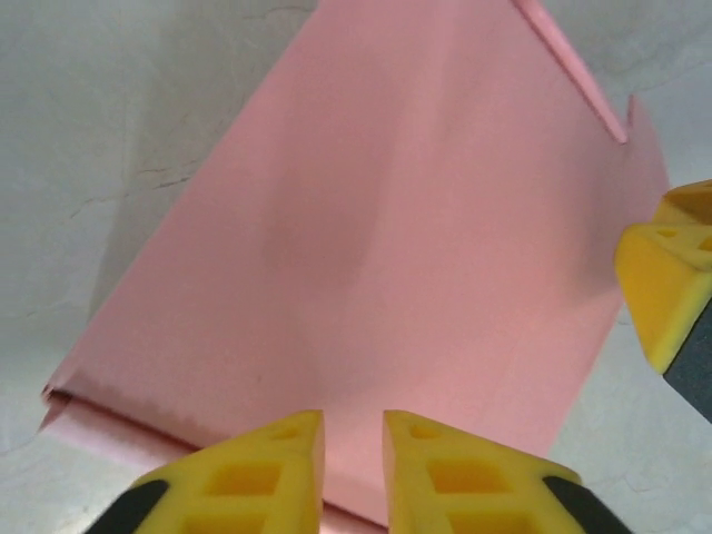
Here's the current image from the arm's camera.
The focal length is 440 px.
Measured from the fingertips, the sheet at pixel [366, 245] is 0.045 meters away.
